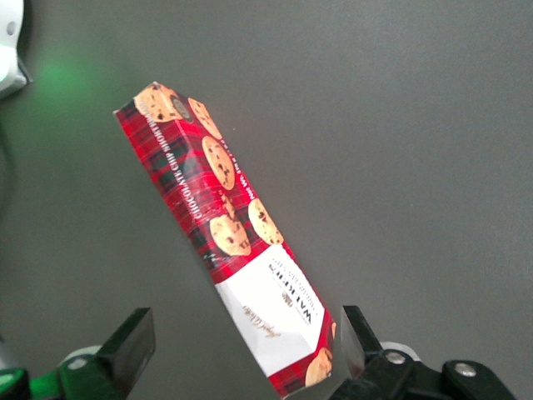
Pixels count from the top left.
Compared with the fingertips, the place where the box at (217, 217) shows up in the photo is higher.
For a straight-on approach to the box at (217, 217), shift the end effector 2.2 centimetres left and 3.4 centimetres up.
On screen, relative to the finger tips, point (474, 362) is lower.
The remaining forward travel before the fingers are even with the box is 6.1 centimetres.
